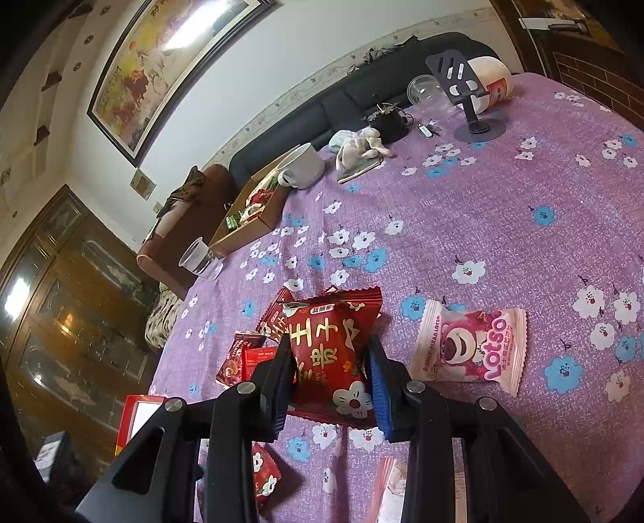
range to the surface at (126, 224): 7.6 ft
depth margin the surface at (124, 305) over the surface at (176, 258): 3.5 ft
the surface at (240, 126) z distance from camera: 4.8 ft
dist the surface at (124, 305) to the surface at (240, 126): 8.4 ft
